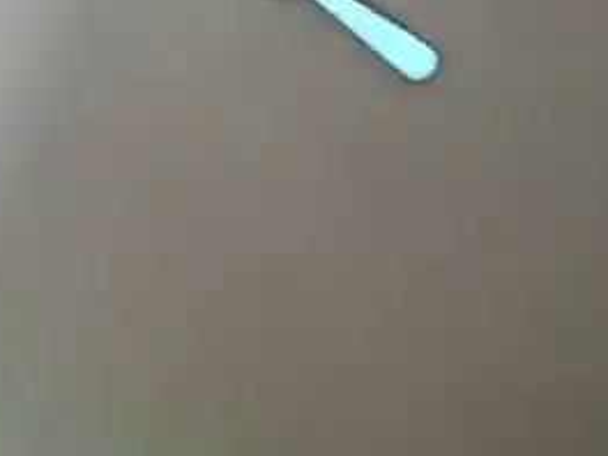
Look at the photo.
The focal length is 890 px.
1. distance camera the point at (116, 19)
Around 52cm.
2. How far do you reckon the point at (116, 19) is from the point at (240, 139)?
approx 11cm
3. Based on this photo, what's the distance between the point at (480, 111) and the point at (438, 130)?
Roughly 3cm.
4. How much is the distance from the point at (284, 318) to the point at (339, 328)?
Approximately 4cm.
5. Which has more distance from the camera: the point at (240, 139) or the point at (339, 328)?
The point at (339, 328), it's more distant.
